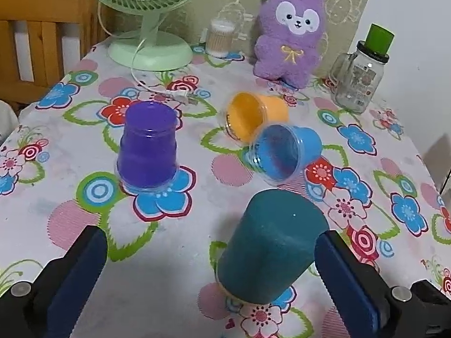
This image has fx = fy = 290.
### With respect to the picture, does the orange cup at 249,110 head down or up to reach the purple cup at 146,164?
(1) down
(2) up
1

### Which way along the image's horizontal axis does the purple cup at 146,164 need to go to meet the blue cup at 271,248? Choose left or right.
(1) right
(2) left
1

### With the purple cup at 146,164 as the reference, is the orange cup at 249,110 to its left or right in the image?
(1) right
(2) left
1

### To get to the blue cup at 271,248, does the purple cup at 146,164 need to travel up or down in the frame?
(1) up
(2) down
2

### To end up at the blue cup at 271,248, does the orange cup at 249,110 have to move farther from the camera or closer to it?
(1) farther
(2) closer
2

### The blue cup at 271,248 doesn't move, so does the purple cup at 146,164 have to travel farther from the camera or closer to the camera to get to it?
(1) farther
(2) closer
2

